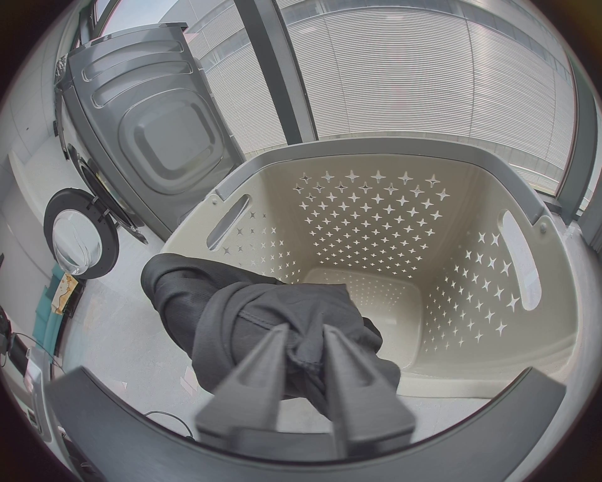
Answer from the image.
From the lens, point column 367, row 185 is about 0.24m away.
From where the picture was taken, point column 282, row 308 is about 0.10m away.
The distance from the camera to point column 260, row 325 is 0.09m.
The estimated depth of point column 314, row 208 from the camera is 0.32m.
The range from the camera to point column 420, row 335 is 0.29m.
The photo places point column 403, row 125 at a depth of 0.50m.
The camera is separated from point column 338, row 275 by 0.45m.
